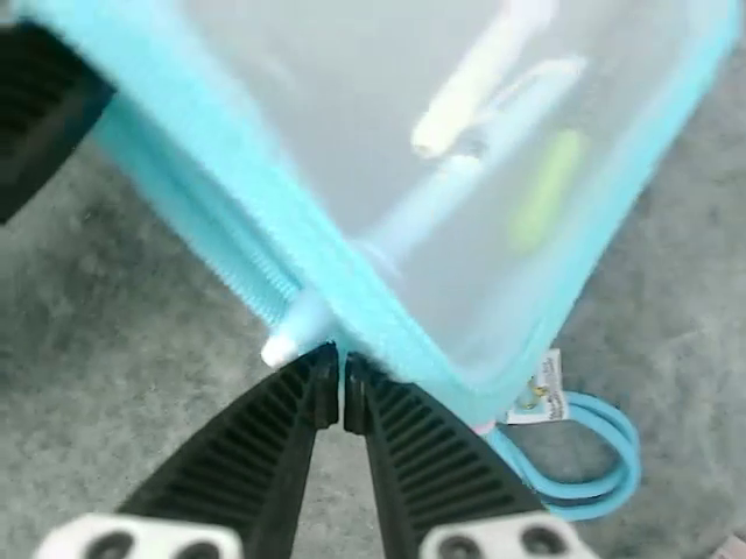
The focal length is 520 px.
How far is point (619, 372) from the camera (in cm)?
21.9
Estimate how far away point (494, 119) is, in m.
0.195
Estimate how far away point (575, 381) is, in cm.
21.7
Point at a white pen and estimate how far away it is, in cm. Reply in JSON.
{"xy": [466, 175], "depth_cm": 19.4}
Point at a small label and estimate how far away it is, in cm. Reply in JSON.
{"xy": [539, 396], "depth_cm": 21.3}
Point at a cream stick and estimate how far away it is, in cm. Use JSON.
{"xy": [472, 82], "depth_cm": 19.4}
